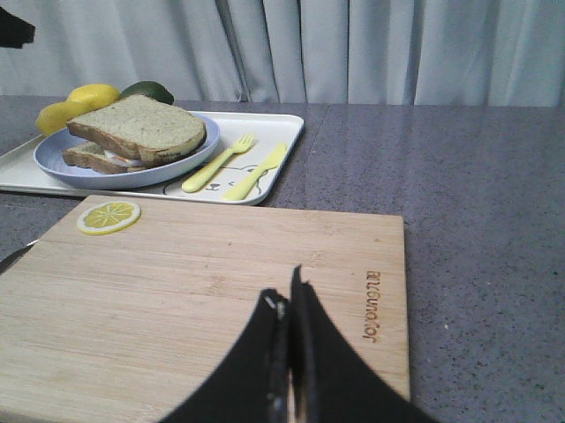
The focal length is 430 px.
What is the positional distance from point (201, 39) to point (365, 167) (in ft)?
1.283

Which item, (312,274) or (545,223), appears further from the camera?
(545,223)

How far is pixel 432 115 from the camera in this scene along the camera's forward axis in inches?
26.72

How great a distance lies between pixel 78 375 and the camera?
0.898ft

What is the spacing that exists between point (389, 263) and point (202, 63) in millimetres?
563

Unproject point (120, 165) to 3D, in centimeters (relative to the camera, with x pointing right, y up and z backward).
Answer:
(-18.0, 4.1, -49.4)

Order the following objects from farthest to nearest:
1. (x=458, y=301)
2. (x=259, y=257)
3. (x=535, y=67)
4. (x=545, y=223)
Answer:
(x=535, y=67)
(x=545, y=223)
(x=259, y=257)
(x=458, y=301)

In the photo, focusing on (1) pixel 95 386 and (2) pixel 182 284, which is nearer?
(1) pixel 95 386

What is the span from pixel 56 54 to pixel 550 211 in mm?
837

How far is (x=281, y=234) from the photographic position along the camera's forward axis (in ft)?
1.279

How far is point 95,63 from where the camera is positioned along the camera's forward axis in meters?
0.815

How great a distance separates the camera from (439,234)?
0.405 meters

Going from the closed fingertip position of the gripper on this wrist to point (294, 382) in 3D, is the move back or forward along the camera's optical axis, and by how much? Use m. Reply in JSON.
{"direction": "back", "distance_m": 0.021}

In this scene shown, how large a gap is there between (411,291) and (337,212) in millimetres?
106

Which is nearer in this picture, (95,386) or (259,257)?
(95,386)

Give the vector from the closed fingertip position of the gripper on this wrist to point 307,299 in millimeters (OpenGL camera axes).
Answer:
(4, 9, 13)

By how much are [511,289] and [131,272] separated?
0.301 meters

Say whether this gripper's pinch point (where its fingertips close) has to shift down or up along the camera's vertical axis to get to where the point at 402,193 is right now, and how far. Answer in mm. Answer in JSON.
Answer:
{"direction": "up", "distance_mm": 41}

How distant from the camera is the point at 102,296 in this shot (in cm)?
33.4

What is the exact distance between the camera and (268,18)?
0.704 metres

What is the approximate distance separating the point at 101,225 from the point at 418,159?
1.230 feet

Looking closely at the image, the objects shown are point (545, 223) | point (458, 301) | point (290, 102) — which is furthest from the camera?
point (290, 102)

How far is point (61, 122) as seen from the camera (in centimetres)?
62.3

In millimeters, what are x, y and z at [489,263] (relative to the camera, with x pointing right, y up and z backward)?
(176, -52, -367)

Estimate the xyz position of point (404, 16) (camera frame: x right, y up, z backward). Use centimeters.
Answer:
(18.5, 27.4, -64.8)

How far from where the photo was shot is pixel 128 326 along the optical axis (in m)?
0.306

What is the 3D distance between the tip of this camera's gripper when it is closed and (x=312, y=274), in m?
0.228
